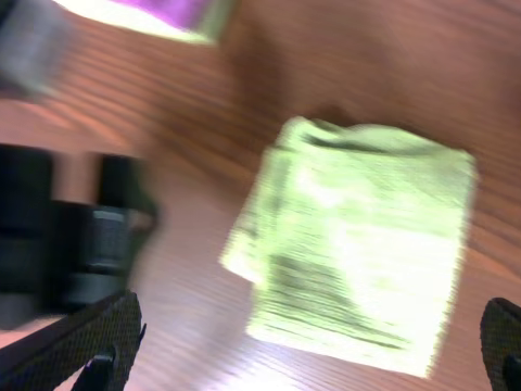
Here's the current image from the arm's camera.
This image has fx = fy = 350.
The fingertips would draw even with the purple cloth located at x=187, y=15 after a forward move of 25.7 centimetres.
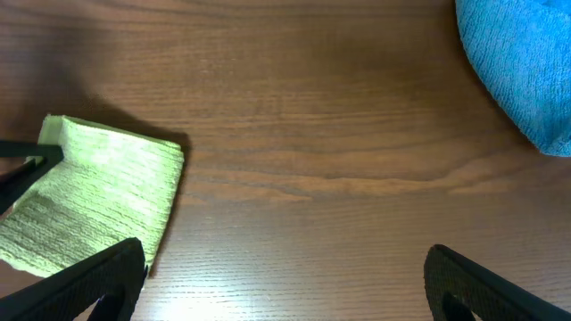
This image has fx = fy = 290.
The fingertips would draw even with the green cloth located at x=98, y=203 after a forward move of 15.9 centimetres.
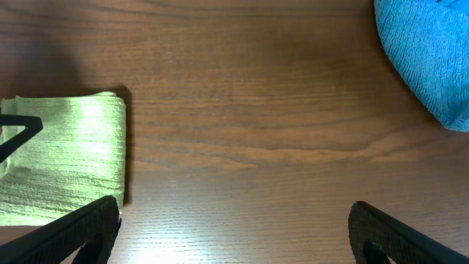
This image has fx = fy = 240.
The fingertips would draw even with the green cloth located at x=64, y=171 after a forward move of 15.8 centimetres.
